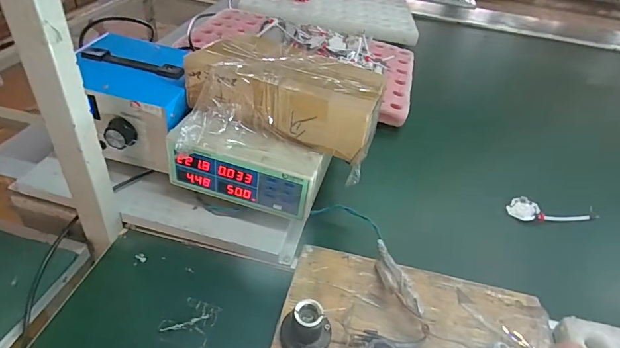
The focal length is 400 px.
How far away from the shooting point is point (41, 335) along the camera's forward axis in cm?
44.2

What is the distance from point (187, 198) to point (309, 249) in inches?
7.66

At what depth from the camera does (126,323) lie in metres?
0.464

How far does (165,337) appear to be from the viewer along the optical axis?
45.9 cm

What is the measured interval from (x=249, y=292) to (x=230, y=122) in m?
0.231

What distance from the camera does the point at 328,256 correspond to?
55.4cm

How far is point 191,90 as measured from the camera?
1.880 ft

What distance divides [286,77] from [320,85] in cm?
4.9

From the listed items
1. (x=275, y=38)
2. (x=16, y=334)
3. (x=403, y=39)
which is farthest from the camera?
(x=403, y=39)

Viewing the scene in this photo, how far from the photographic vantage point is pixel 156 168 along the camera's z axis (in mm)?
620

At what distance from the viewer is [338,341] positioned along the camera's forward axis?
17.94 inches

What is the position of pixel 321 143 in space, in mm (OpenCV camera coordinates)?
(16, -43, 549)

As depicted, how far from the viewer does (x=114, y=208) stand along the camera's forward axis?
54.2 centimetres

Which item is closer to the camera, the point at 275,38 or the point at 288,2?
the point at 275,38

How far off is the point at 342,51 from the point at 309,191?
55.6cm

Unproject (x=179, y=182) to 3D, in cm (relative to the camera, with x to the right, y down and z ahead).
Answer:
(-19.0, 1.2, 57.9)

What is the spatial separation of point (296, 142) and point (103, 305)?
1.044 ft

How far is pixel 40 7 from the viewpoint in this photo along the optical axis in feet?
1.193

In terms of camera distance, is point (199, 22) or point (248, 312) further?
point (199, 22)

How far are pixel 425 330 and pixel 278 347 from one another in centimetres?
17.2

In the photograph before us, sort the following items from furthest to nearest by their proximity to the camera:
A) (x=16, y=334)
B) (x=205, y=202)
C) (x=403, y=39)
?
(x=403, y=39), (x=205, y=202), (x=16, y=334)

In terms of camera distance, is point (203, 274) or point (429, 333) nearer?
point (429, 333)

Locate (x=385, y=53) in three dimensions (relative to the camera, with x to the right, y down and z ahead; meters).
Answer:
(0.201, -0.322, 1.062)
